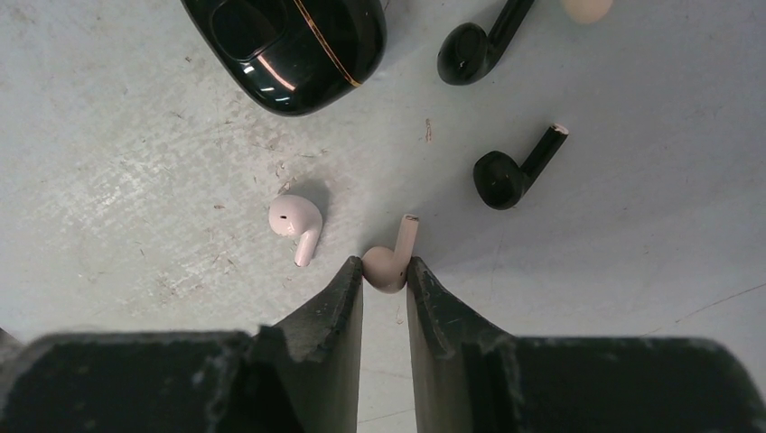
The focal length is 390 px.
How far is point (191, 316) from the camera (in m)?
0.18
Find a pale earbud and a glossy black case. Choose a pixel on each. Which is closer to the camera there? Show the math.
Pale earbud: pixel (390, 263), depth ≈ 14.5 cm
Glossy black case: pixel (293, 41), depth ≈ 9.5 cm
Depths: 9.5 < 14.5
Closer to the camera: glossy black case
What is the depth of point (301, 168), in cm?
13.6
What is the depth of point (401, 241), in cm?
14.3
